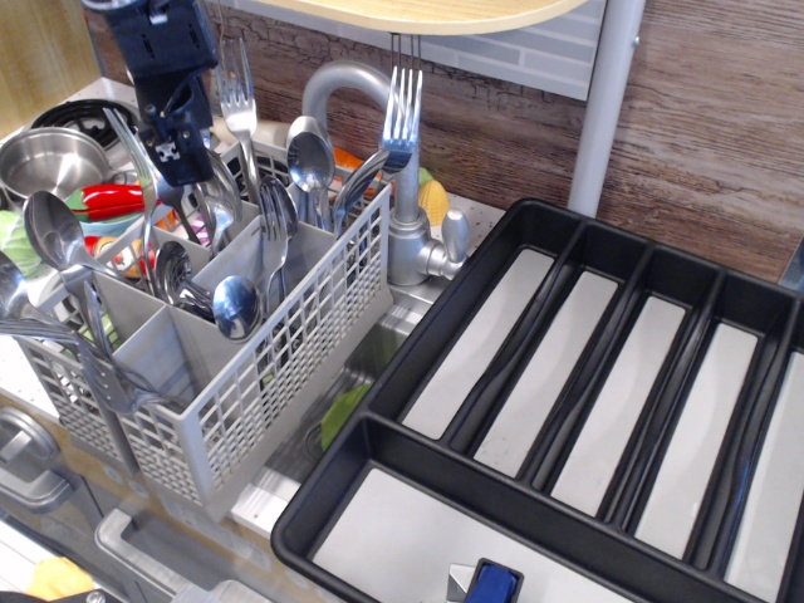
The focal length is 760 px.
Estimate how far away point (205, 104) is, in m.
0.48
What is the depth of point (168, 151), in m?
0.41
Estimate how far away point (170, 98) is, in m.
0.40
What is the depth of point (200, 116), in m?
0.49
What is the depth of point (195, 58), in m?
0.41
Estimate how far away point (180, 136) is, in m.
0.42
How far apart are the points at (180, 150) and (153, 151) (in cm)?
1.4
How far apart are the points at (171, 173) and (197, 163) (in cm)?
2.0
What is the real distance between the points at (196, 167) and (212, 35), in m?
0.07
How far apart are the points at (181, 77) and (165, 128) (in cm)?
3.0
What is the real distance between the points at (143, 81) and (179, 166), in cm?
5.2
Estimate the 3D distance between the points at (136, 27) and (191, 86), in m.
0.08
